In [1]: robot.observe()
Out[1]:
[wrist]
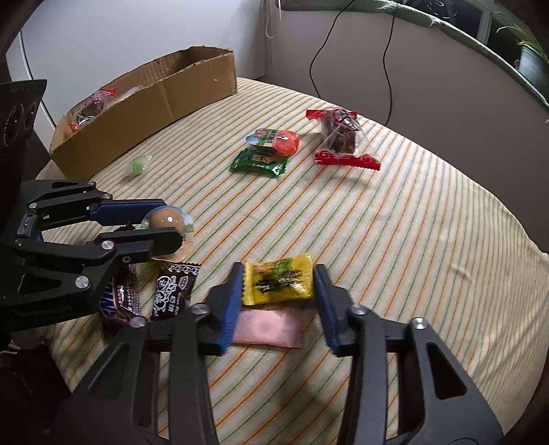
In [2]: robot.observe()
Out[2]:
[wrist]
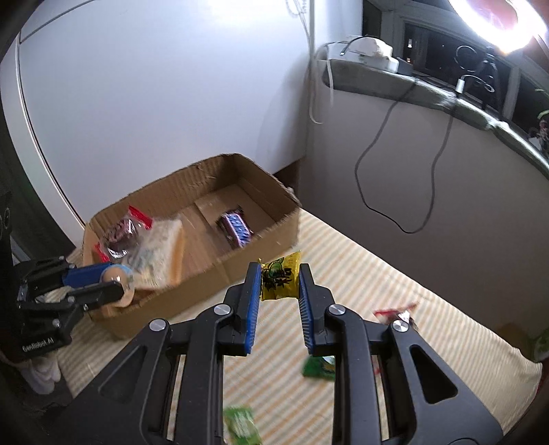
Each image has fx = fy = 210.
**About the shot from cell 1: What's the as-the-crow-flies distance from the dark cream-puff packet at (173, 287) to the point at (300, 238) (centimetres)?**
Estimated: 8.6 cm.

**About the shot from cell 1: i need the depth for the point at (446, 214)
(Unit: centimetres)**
Its depth is about 14.3 cm.

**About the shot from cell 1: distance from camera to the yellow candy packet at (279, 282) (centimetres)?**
I'd say 11.4 cm.

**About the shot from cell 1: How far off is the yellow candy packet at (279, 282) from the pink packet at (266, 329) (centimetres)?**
Roughly 2.8 cm.

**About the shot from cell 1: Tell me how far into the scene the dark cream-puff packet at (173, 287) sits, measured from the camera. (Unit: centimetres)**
10.7 cm, roughly.

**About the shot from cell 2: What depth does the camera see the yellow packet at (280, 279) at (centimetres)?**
It's roughly 11.0 cm from the lens.

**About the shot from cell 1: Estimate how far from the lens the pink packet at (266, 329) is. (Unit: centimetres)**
Its depth is about 10.3 cm.

